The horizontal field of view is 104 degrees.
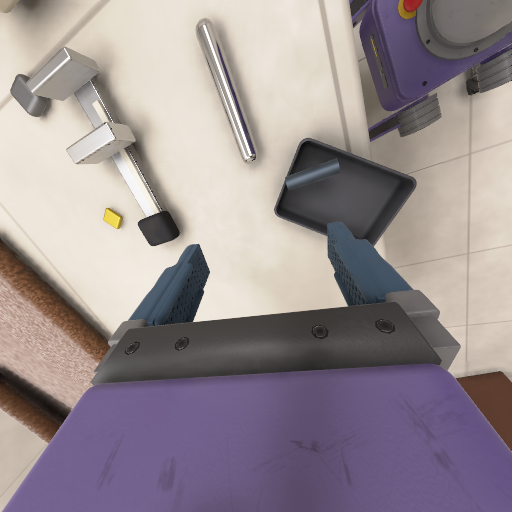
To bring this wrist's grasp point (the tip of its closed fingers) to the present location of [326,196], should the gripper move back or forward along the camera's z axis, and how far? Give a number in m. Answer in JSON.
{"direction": "forward", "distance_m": 0.103}

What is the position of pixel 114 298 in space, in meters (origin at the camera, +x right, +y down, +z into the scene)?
(-0.311, 0.093, 0.437)

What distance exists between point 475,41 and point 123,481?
28.54 inches

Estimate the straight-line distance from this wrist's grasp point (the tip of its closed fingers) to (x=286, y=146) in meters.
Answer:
0.160

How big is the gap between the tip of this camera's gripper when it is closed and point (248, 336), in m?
0.097

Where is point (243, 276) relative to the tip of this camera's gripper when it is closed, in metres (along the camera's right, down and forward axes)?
(-0.027, 0.040, 0.188)

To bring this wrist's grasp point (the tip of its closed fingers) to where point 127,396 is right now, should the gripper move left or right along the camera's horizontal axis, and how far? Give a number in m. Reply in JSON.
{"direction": "left", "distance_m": 0.040}

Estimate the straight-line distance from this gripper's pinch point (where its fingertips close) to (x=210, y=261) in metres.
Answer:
0.206

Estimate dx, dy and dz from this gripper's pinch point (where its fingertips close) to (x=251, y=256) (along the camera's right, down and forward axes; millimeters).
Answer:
(-13, 6, 167)

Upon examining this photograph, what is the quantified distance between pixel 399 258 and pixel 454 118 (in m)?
0.587

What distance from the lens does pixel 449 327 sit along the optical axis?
3.663 feet

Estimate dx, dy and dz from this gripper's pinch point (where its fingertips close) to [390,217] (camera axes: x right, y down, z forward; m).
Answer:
(0.147, -0.039, 0.072)

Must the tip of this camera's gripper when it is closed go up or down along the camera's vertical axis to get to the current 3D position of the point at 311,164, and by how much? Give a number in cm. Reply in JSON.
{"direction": "up", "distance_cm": 10.7}

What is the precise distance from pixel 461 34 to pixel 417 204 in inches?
25.44

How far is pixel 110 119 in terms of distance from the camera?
0.845 feet

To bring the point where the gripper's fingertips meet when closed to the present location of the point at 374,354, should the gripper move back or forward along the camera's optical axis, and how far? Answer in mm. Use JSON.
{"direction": "back", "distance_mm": 104}

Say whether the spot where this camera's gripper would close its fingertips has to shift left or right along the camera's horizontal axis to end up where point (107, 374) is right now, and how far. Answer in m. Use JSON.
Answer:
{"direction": "left", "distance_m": 0.050}

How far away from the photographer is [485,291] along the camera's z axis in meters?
0.991

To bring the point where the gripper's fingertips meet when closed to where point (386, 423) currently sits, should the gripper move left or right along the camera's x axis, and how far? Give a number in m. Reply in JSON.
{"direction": "right", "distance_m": 0.019}

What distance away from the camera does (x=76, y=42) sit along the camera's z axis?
23.9 cm
